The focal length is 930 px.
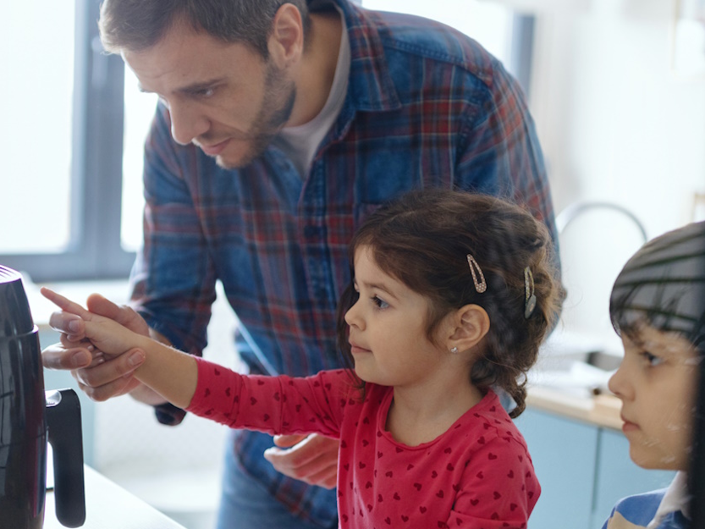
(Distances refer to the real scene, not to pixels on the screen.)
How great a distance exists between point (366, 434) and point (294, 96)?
0.41 metres

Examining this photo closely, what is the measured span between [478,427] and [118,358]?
1.10 ft

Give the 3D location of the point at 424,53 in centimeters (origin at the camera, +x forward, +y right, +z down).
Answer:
(108, 8, -24)

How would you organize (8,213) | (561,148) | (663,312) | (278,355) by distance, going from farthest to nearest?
(8,213) > (278,355) > (561,148) > (663,312)

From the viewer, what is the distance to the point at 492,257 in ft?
2.85

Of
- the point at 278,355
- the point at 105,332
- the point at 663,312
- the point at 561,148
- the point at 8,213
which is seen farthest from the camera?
the point at 8,213

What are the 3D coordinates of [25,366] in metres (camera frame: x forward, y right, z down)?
(0.55, -0.20, 0.06)

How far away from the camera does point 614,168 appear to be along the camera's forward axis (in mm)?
855

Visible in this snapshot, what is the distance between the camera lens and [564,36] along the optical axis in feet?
3.87

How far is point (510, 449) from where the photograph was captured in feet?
2.66

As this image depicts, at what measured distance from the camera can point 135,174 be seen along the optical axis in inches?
98.3

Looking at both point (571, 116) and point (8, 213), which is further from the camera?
point (8, 213)

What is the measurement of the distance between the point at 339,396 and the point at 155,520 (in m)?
0.27

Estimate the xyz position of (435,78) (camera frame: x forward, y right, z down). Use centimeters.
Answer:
(107, 9, -21)

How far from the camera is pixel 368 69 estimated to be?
1.08 m

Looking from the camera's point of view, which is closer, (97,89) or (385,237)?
(385,237)

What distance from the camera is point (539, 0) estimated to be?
1254mm

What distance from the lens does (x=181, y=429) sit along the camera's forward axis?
2434mm

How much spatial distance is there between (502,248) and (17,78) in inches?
69.4

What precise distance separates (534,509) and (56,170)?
1.86 meters

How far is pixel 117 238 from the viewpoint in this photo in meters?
2.53

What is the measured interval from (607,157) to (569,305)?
0.47ft
